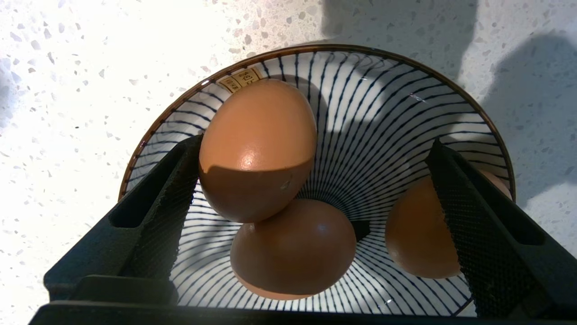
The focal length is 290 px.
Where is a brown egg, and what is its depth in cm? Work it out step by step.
Location: (293, 248)
Endpoints: (238, 279), (351, 224)
Size in pixels = √((351 - 238)² + (279 - 224)²) = 126 px
Real size ≈ 5.5 cm
Distance = focal length · real size / size in pixels = 290 · 5.5 / 126 = 12.7 cm
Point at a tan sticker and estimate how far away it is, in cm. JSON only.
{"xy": [247, 79], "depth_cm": 12.2}
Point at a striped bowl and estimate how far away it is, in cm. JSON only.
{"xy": [387, 105], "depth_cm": 13.7}
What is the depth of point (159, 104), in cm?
13.7
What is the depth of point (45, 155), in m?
0.144
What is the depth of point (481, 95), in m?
0.143
